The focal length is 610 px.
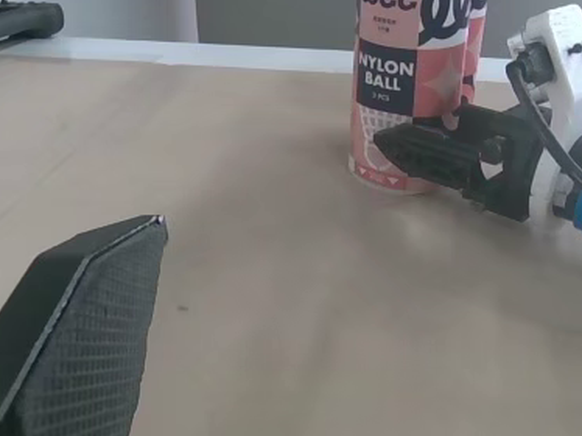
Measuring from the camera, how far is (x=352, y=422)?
0.802 feet

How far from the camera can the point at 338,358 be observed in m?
0.28

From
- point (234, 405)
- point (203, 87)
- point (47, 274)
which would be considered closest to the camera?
point (47, 274)

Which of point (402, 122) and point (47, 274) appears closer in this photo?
point (47, 274)

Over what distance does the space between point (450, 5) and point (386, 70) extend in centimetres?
5.3

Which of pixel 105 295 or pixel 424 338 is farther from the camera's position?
pixel 424 338

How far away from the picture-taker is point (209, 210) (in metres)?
0.40

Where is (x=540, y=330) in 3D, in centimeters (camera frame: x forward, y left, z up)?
(29.8, -12.5, -5.6)

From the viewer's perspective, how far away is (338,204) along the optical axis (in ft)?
1.36

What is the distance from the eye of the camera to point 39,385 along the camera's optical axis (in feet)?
0.20

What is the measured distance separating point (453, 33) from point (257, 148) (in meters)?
0.18

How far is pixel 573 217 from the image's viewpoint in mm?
319

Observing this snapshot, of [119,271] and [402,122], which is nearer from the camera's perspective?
[119,271]

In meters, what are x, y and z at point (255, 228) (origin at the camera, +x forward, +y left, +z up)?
(0.384, 0.021, -0.006)

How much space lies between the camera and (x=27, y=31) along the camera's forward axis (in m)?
0.71

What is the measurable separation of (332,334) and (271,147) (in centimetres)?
22.3

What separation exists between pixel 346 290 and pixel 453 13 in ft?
0.57

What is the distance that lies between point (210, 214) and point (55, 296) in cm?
32.7

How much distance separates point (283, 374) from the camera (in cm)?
26.8

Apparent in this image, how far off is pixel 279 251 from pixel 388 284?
0.07 meters

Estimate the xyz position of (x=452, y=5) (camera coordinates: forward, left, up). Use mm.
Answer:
(352, -94, 125)

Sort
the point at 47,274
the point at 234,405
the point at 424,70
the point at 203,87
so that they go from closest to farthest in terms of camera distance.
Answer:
the point at 47,274 < the point at 234,405 < the point at 424,70 < the point at 203,87

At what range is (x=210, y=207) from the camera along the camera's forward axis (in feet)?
1.32
